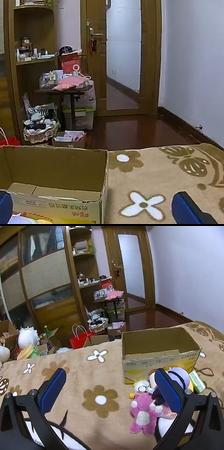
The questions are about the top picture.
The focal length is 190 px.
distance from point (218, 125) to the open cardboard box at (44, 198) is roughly 60.1 in
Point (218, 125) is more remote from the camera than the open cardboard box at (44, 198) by 45.9 in.
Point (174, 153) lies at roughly 21.8 in from the camera.
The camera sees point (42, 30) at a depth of 56.3 in.
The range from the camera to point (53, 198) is 9.0 in.
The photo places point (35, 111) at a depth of 57.0 in.
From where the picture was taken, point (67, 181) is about 15.2 in away.
